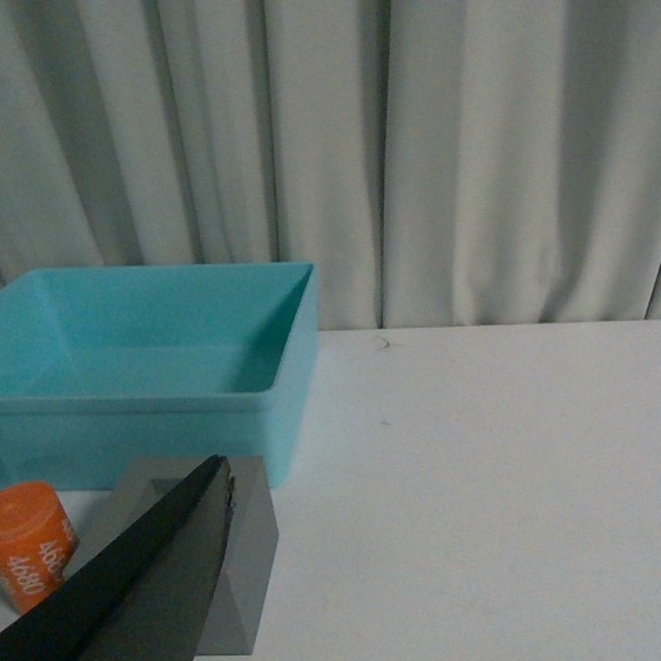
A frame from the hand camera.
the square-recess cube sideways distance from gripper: Left 3.6 inches
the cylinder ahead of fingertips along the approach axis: 5.5 inches
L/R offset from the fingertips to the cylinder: Left 8.7 inches
